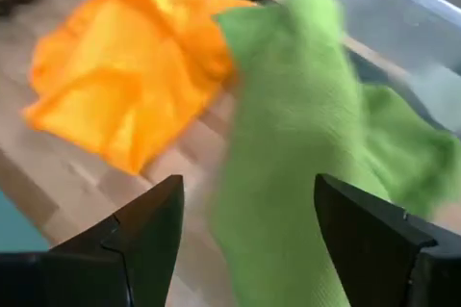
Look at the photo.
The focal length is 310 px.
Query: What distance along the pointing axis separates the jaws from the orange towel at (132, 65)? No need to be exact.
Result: About 29 cm
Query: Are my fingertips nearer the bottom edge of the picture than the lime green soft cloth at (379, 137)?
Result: Yes
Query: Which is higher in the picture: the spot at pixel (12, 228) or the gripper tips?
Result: The gripper tips
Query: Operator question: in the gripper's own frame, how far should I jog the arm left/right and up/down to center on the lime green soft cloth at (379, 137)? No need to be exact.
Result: Right 13 cm; down 4 cm
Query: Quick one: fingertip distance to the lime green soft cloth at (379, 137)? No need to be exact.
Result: About 21 cm
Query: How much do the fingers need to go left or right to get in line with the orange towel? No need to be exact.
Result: Left 12 cm
